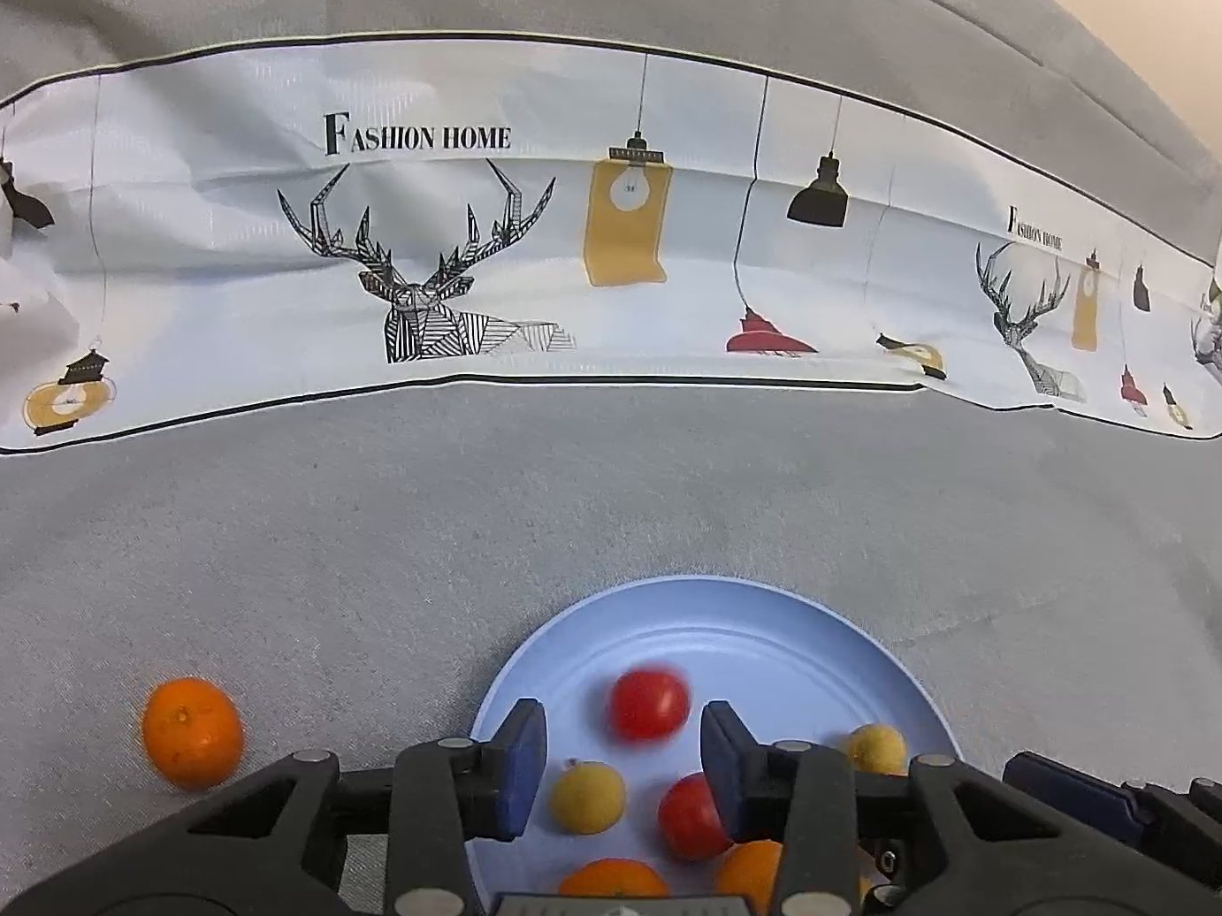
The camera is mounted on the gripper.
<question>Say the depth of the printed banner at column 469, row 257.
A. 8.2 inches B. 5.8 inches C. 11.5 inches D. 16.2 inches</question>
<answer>D</answer>
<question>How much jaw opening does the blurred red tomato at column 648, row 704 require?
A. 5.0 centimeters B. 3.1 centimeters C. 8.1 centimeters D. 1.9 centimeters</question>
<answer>B</answer>
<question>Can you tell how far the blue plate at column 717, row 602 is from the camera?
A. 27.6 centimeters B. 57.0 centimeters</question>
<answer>A</answer>
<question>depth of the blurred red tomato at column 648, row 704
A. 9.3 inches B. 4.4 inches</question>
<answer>A</answer>
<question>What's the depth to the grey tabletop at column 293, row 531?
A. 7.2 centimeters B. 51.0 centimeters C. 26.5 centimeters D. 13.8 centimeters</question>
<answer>C</answer>
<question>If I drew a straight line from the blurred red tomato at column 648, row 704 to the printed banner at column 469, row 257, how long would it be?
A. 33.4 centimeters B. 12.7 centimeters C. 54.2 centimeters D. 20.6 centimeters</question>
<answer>A</answer>
